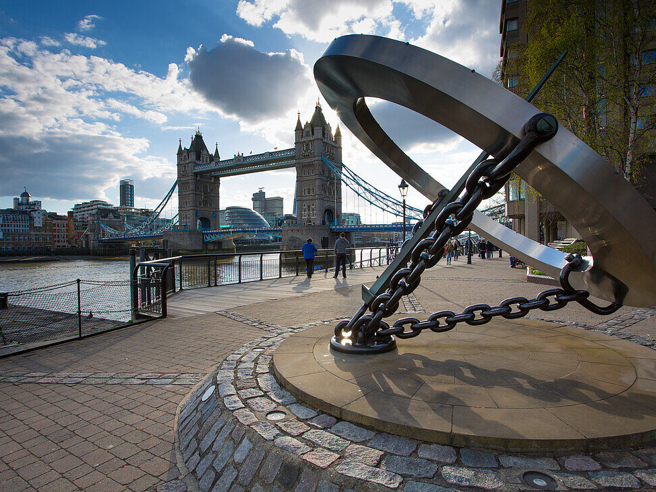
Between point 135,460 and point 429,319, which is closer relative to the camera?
point 135,460

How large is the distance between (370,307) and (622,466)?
6.74 feet

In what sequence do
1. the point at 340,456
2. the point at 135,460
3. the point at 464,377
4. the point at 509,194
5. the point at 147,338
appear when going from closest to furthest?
the point at 340,456 → the point at 135,460 → the point at 464,377 → the point at 147,338 → the point at 509,194

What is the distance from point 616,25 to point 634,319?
36.3 ft

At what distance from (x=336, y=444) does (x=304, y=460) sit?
25cm

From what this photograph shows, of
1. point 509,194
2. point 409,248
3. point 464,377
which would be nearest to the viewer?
point 464,377

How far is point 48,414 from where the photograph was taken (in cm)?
333

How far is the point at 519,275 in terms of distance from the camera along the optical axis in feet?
49.1

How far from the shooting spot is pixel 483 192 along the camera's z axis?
323 centimetres

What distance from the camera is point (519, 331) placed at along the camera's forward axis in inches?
188

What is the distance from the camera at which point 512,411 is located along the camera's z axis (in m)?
2.50

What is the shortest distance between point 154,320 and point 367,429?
5925 millimetres

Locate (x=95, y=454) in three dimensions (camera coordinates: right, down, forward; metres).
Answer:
(-1.71, 1.53, 2.72)

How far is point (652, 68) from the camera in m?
17.2

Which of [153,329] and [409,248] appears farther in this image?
[153,329]

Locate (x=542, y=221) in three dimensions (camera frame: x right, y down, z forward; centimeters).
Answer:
(1520, -177, 2727)

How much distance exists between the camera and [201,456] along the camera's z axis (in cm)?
255

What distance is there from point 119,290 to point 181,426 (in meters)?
13.5

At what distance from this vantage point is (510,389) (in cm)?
287

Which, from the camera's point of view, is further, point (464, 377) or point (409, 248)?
point (409, 248)

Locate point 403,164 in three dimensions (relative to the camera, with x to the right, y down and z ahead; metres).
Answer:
(1.04, -1.13, 5.24)

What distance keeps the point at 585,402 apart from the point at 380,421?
146cm

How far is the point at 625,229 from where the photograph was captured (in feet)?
9.20
